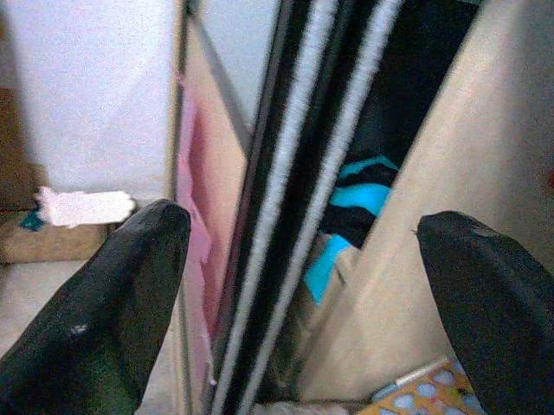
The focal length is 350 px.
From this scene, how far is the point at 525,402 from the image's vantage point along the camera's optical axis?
0.062 metres

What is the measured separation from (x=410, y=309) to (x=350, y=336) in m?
0.084

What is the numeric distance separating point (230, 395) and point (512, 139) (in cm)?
41.4

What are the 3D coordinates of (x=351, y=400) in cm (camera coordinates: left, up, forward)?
(-11.7, -31.5, 56.1)

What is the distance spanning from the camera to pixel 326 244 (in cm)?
45.6

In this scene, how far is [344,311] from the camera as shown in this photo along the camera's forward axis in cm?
42.9

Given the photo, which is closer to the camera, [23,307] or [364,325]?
[364,325]

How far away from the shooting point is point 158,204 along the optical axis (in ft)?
0.294

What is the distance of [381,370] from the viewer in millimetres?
528

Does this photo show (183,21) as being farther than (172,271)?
Yes

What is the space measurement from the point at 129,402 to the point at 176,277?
3.0cm

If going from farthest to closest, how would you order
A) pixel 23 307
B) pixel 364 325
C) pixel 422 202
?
pixel 23 307
pixel 364 325
pixel 422 202

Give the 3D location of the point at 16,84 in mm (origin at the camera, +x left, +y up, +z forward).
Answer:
(665, 309, 876)

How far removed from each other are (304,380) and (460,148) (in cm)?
40.4

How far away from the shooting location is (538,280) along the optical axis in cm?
6.3

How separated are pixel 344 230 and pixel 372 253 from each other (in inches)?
3.03

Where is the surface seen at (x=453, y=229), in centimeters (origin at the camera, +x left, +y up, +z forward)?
(-4.2, -0.6, 8.4)

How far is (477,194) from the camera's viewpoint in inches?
13.34

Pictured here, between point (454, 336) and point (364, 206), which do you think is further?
point (364, 206)

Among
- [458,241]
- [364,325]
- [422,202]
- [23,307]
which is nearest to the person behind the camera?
[458,241]

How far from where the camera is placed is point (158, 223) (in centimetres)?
7.9

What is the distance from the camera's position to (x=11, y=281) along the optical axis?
2.874 ft

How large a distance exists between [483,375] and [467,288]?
0.71 inches
